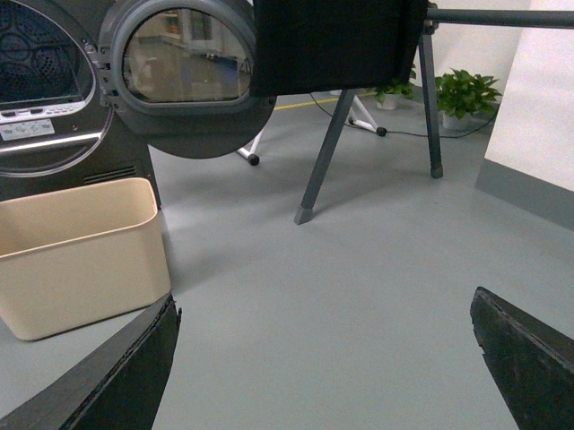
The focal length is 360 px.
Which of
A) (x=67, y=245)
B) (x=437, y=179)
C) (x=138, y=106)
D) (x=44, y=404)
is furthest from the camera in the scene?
(x=437, y=179)

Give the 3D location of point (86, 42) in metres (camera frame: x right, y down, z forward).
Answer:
(-0.493, -0.435, 0.869)

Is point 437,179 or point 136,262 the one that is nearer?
point 136,262

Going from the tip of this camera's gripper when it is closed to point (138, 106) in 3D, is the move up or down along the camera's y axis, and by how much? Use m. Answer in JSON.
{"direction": "up", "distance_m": 0.311}

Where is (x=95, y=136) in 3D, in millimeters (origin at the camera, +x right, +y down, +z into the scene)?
(-533, -230, 985)

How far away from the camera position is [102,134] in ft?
3.229

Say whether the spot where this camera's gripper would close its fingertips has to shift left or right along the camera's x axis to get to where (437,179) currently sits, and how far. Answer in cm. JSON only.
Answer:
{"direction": "right", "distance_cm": 59.8}

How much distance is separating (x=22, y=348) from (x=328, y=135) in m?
0.958

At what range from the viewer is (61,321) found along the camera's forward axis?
77.7 centimetres

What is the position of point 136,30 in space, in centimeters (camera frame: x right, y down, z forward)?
(-35.7, -45.0, 83.9)

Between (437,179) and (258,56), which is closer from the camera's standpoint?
(258,56)

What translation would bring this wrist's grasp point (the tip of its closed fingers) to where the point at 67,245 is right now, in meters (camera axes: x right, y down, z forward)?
(-0.447, 0.029, 0.608)

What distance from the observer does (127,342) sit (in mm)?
78

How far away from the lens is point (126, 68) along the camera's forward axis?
87.1 cm

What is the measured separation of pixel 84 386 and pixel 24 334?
89.6 cm

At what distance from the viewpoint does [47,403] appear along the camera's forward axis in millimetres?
63

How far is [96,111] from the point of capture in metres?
0.962

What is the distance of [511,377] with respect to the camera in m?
0.084

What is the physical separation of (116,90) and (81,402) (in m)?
0.977

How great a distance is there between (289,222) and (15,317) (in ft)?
2.434

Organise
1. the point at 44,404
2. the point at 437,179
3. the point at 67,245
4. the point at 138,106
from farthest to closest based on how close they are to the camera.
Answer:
1. the point at 437,179
2. the point at 138,106
3. the point at 67,245
4. the point at 44,404

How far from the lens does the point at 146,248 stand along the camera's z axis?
78.3 centimetres

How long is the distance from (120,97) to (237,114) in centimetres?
29.8

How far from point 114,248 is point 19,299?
210mm

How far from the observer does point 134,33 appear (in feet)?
2.762

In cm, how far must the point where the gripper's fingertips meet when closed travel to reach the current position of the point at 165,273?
82.4

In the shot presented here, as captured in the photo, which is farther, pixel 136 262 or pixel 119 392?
pixel 136 262
